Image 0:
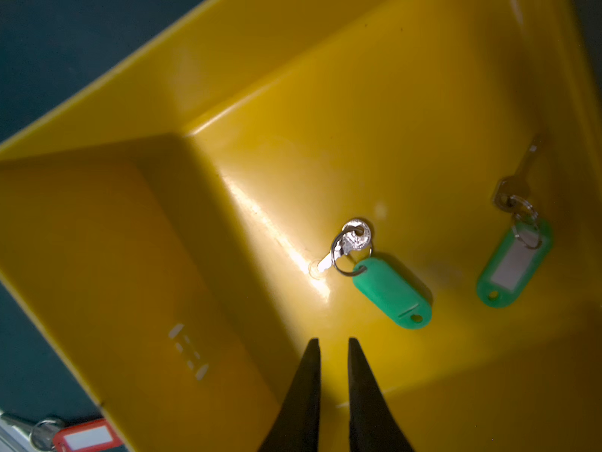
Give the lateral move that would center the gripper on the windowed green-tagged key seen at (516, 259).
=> right 9.2 cm
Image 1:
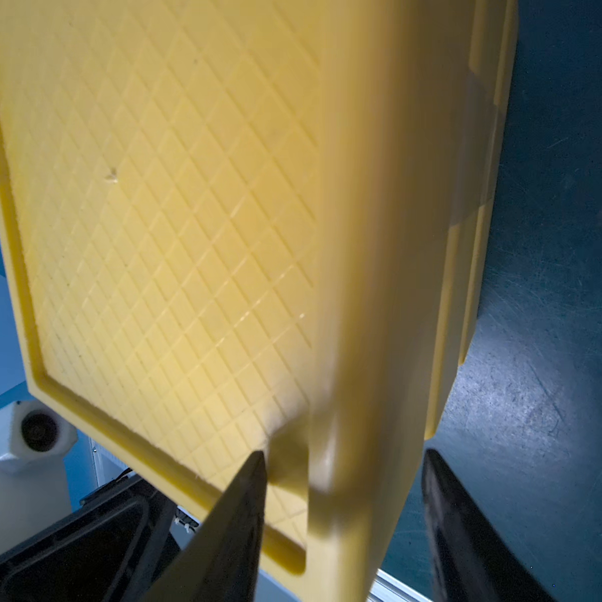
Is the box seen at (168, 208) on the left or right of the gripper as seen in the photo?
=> left
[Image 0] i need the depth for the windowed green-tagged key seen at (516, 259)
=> 12.5 cm
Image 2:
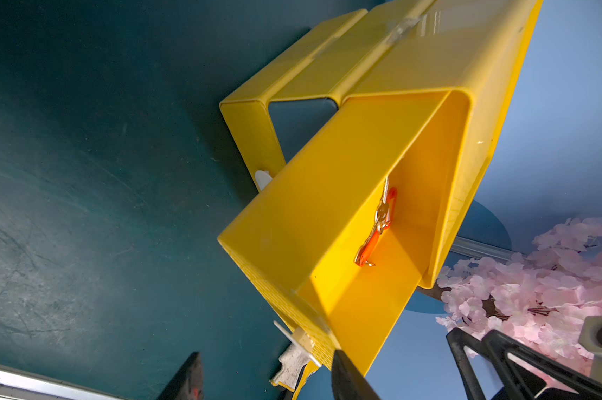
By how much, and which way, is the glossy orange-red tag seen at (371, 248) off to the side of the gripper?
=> right 12.1 cm
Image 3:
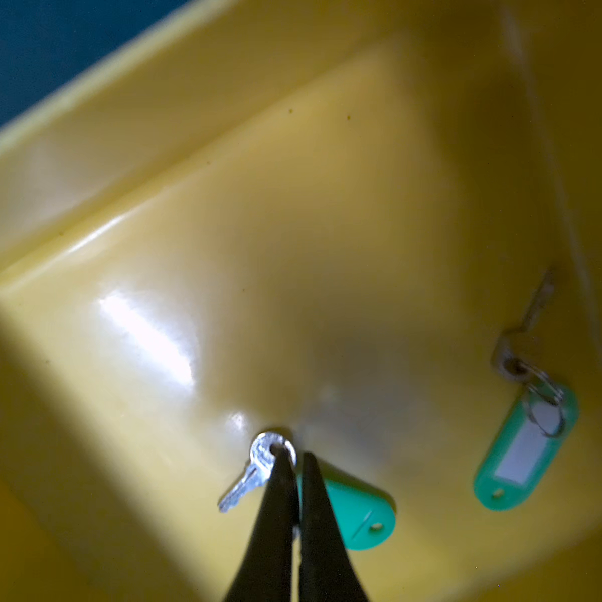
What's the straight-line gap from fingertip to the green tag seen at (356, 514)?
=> 4.0 cm
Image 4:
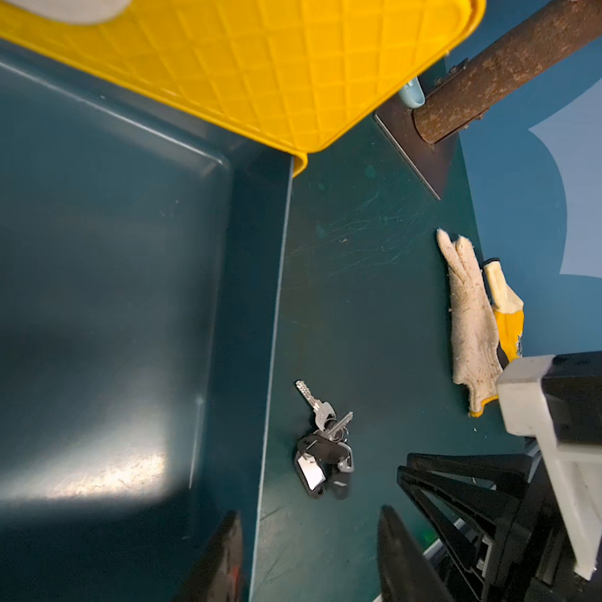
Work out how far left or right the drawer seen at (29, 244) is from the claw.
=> left 11.3 cm
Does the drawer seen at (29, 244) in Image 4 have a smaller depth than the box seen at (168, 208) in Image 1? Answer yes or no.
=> no
